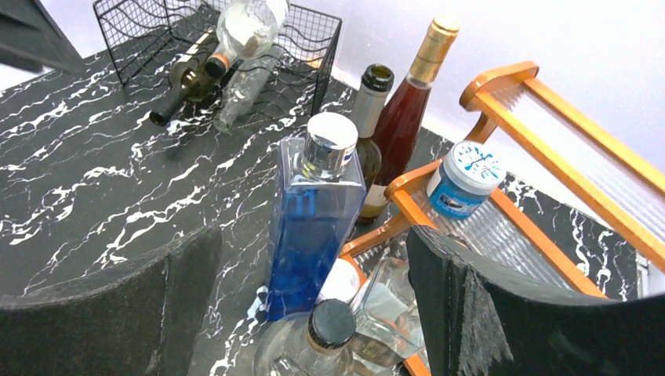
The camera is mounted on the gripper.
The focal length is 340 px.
Question: Quick one: lateral offset from the jaws to the dark wine bottle at [397, 125]? Report lengths in cm.
Answer: right by 9.0 cm

Question: How far does the arm still need to advance before the fingertips are even with the dark wine bottle at [397, 125]? Report lengths in cm.
Answer: 24.4 cm

Question: Does the TCP fall short of the blue bottle at [321, 189] after 5 cm along its heading?
Answer: yes

